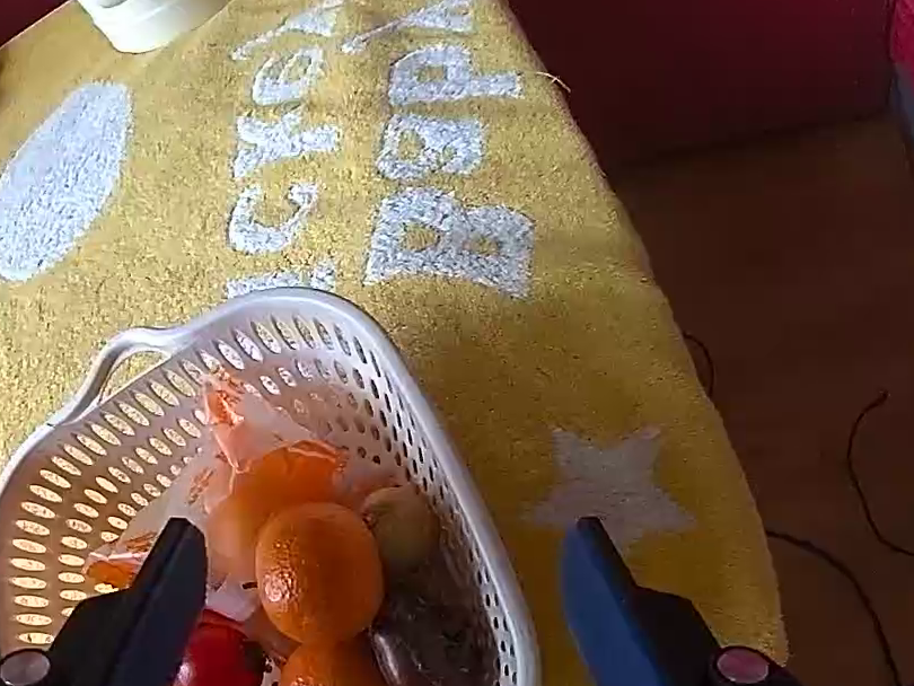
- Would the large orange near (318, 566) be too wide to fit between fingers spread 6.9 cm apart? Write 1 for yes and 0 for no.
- 0
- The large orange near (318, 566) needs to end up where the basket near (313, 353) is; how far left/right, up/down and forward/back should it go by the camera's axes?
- Left 0.5 cm, up 5.6 cm, forward 4.7 cm.
